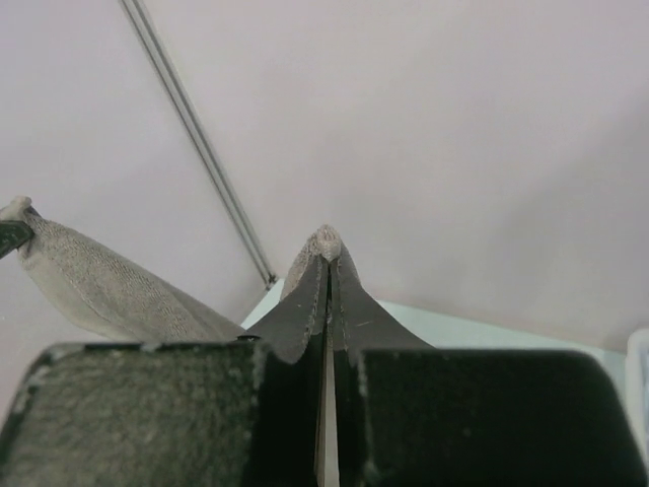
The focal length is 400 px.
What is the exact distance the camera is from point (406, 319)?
2.838 feet

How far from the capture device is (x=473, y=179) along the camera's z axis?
61.3 cm

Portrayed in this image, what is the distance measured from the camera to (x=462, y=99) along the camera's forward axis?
1.809 feet

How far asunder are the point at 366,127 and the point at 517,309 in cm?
44.7

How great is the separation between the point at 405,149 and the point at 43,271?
520 mm

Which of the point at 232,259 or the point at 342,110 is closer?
the point at 342,110

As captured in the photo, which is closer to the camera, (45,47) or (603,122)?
(603,122)

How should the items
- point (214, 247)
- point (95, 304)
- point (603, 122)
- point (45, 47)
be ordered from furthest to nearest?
1. point (214, 247)
2. point (45, 47)
3. point (603, 122)
4. point (95, 304)

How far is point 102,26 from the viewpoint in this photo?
701 mm

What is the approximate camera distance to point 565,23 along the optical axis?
449mm

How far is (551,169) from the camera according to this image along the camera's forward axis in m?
0.547

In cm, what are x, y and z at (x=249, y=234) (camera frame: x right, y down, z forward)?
(-20.9, 3.2, 101.3)

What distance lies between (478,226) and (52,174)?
73.4 cm

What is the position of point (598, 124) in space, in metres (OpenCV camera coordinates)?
(0.340, -0.120, 0.487)

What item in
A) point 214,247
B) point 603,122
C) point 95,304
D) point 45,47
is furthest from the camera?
point 214,247

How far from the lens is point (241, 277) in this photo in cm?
104.5

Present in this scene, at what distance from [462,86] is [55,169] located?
2.214ft

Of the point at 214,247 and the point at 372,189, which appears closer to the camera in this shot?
the point at 372,189

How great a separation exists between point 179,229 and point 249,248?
8.27 inches

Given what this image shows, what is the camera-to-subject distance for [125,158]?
2.484 feet

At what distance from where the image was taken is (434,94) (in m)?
0.566

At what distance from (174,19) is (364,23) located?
0.375m

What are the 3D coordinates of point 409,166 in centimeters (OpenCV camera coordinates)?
(13.4, -9.3, 65.6)
